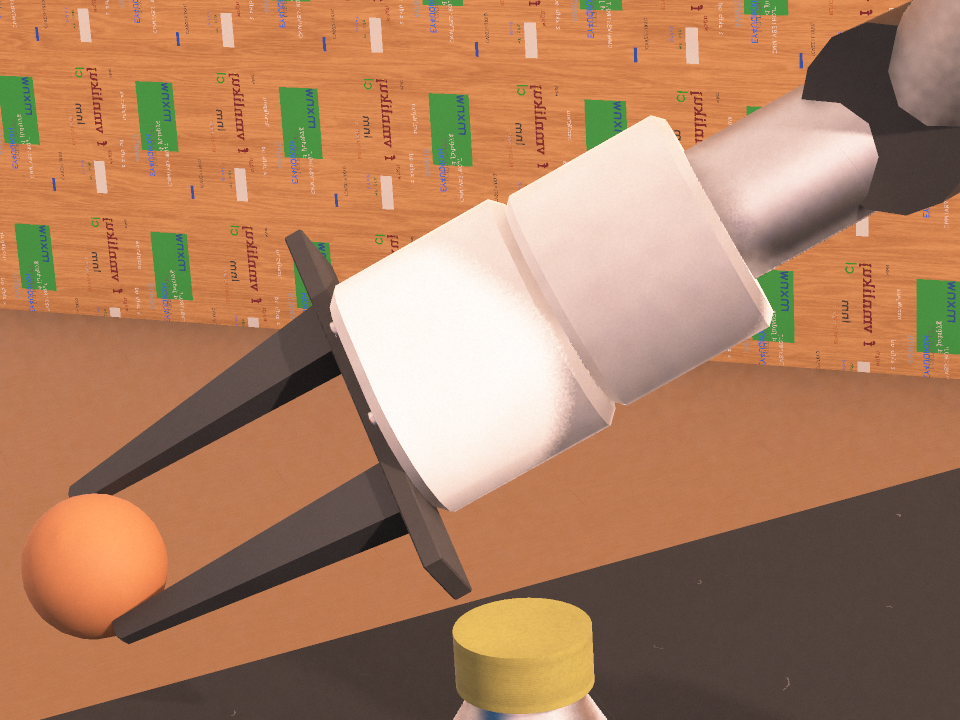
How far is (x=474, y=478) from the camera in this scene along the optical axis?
79.4cm

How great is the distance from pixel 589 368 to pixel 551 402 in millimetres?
15

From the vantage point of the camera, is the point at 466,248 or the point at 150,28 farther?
the point at 150,28

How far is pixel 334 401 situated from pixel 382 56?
433mm

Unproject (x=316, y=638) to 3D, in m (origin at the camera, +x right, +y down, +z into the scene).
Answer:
(-0.161, 0.274, 2.777)

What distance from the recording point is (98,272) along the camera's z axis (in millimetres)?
3720

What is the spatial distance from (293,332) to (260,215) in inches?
109.58

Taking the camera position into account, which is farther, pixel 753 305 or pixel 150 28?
pixel 150 28

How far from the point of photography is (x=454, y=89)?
11.308ft

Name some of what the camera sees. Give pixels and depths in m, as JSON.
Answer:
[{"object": "ball", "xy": [92, 564], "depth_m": 0.809}]

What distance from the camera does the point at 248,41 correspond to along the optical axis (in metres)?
3.524

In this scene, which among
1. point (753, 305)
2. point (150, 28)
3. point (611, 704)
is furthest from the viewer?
point (150, 28)

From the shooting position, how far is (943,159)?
769mm

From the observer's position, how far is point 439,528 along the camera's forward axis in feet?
2.608

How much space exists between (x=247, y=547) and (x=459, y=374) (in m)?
0.082

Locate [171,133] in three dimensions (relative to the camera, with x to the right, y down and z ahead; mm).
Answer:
(-394, -290, 3608)

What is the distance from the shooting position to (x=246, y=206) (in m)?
3.606

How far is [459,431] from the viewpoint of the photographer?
2.572ft
